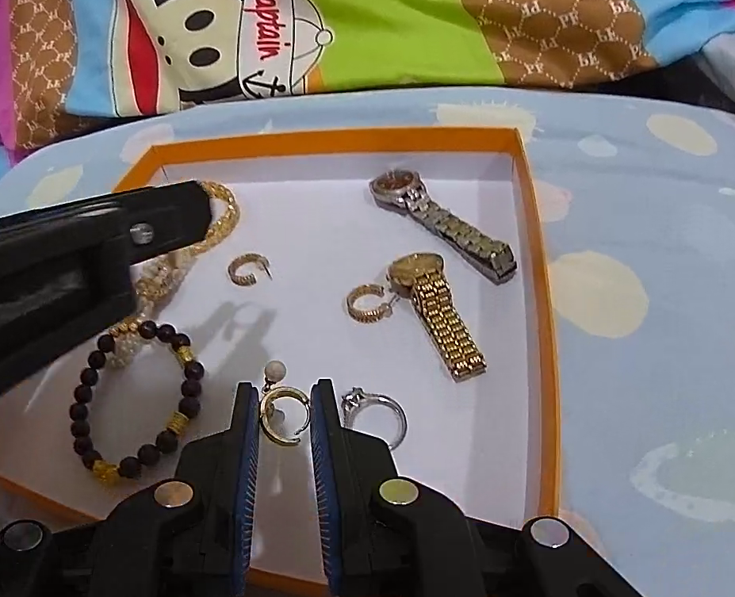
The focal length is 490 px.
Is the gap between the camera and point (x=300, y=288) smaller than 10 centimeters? No.
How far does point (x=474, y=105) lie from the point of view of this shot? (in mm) Somewhere near 298 millimeters.
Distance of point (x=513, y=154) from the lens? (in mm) I'd say 230 millimeters.
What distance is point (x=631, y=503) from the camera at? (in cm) It's roughly 13 centimeters from the lens.
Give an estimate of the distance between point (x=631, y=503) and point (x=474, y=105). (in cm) Best guess: 25 centimeters.
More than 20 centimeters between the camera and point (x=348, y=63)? Yes.
